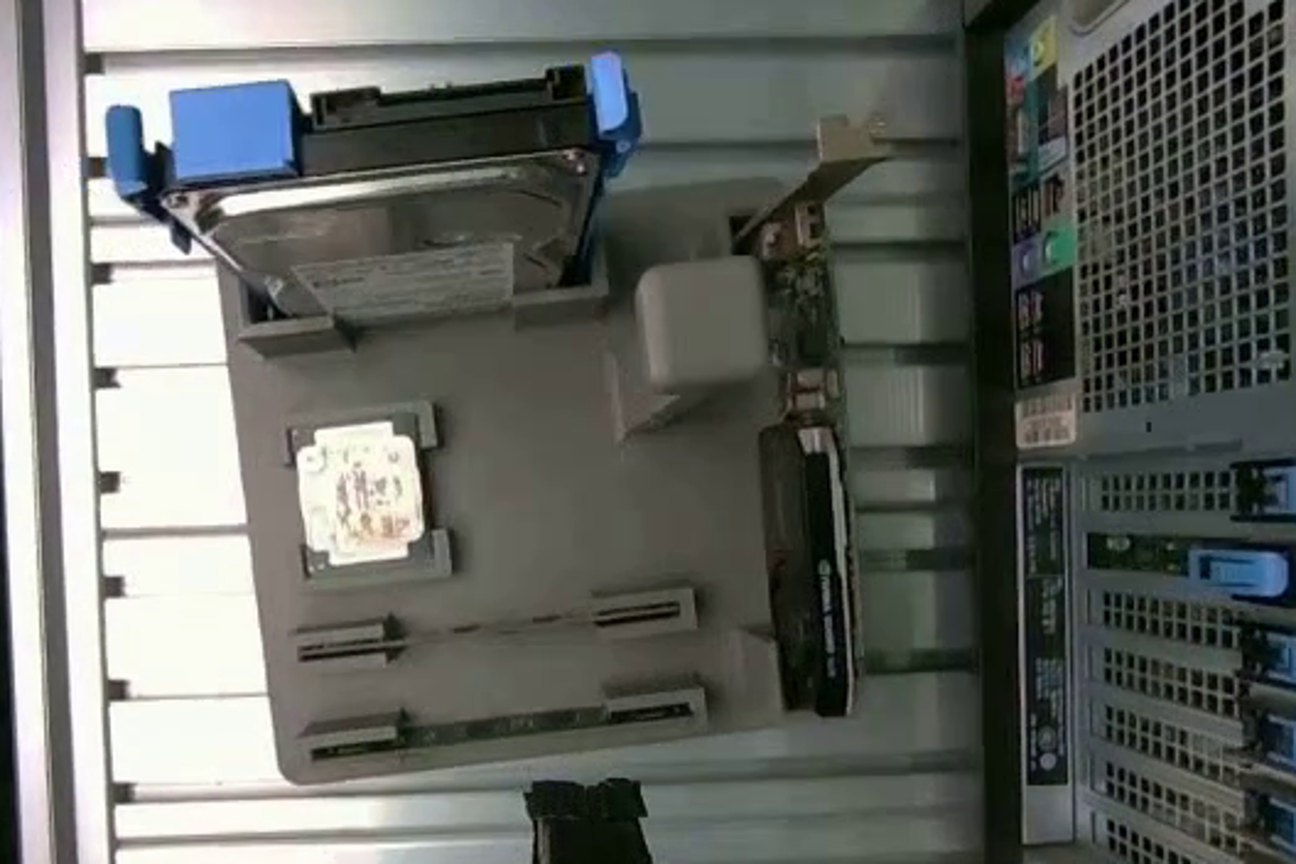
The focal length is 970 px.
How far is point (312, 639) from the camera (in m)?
0.338
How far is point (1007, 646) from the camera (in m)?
0.358
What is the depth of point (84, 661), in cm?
36.8
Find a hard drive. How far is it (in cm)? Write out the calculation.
Location: (376, 204)
Edges: (154, 216), (604, 179)
Size in pixels = √((604 − 154)² + (216 − 179)²) = 452 px
Actual size ≈ 10.7 cm
Depth = focal length × actual size / size in pixels = 970 × 10.7 / 452 = 23.0 cm
